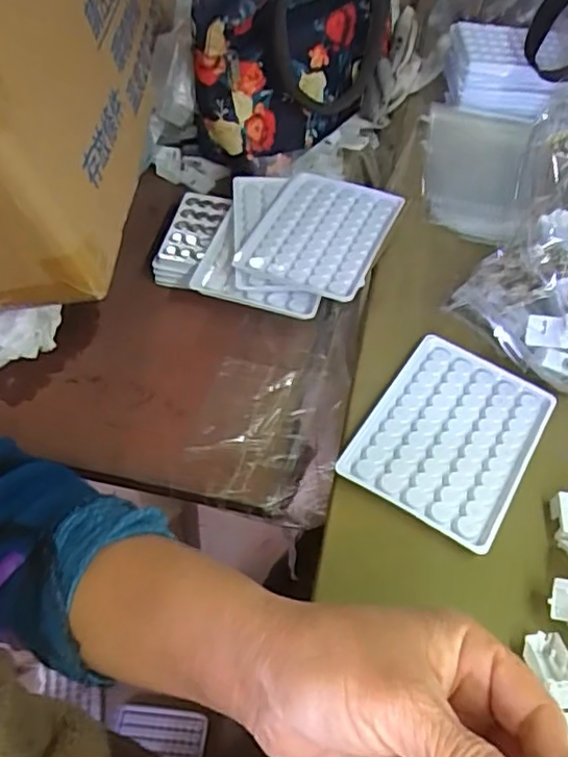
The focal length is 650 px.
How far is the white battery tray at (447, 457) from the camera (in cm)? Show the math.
Edges: (491, 362), (409, 513)
True span ≈ 10.4 cm
Span in pixels = √((491 − 409)² + (513 − 362)²) = 172 px
Depth = focal length × true span ÷ span in pixels = 650 × 10.4 ÷ 172 = 39.3 cm
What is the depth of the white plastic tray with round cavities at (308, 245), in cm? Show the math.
Edges: (234, 267), (403, 200)
True span ≈ 14.0 cm
Span in pixels = √((403 − 234)² + (267 − 200)²) = 182 px
Depth = focal length × true span ÷ span in pixels = 650 × 14.0 ÷ 182 = 50.0 cm
